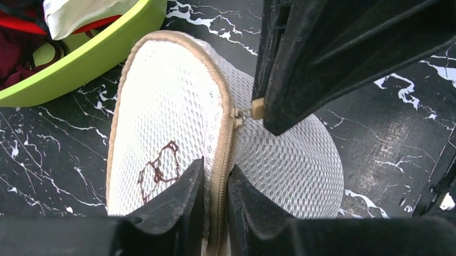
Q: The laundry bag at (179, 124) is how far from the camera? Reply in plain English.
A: About 0.150 metres from the camera.
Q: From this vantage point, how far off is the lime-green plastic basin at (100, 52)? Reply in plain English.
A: I'd estimate 0.286 metres.
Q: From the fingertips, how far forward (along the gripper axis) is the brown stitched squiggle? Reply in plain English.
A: 0.011 metres along the approach axis.
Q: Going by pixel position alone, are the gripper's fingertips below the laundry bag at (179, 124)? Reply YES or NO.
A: YES.
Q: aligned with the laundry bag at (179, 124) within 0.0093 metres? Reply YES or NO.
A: NO
